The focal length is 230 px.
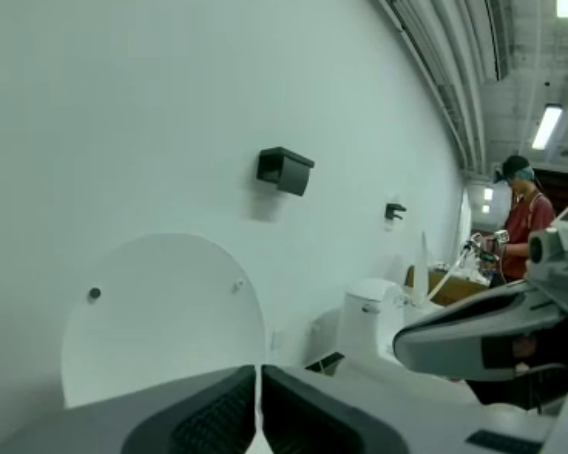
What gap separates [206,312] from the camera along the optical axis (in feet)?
1.23

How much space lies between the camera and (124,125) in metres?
0.48

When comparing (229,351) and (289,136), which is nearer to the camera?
(229,351)

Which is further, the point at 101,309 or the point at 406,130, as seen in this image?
the point at 406,130

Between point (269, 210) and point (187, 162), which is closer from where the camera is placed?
point (187, 162)

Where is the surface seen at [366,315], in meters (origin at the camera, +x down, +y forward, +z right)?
(0.373, 0.933, 0.360)

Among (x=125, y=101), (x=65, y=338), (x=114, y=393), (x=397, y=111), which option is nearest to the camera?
(x=65, y=338)

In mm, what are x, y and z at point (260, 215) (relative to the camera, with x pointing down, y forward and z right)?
(-41, 809, -83)

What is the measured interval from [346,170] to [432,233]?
2258 millimetres

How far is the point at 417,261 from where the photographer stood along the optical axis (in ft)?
5.59

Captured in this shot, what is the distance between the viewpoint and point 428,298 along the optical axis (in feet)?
5.21

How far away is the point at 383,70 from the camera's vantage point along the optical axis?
137.9cm

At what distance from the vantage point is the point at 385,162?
147.8 cm

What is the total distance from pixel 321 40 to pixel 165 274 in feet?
3.83

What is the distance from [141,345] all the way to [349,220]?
1.12m

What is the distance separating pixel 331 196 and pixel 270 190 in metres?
0.37

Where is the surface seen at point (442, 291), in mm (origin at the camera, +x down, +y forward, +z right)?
(560, 1931, 1489)

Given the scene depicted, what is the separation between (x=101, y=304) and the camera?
253mm

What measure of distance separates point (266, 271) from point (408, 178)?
1.57 m

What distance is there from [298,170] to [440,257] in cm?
364.0

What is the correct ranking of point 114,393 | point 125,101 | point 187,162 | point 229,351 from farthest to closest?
point 187,162 > point 125,101 > point 229,351 > point 114,393

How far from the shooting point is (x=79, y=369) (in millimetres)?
209

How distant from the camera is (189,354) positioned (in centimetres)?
34.0
